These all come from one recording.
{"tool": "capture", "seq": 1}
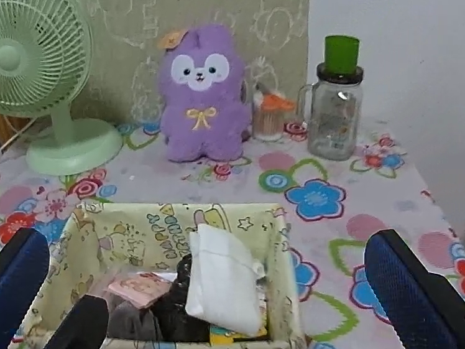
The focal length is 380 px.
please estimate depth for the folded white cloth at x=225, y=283 11.1 inches
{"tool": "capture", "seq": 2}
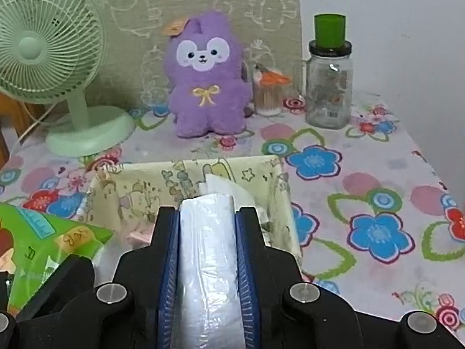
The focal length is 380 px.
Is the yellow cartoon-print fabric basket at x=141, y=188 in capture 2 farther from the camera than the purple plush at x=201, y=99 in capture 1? no
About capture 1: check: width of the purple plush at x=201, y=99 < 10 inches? yes
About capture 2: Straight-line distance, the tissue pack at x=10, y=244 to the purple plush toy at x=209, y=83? 20.5 inches
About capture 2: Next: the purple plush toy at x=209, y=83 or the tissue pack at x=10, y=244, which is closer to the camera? the tissue pack
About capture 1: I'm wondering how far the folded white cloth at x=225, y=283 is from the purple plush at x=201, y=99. 13.1 inches
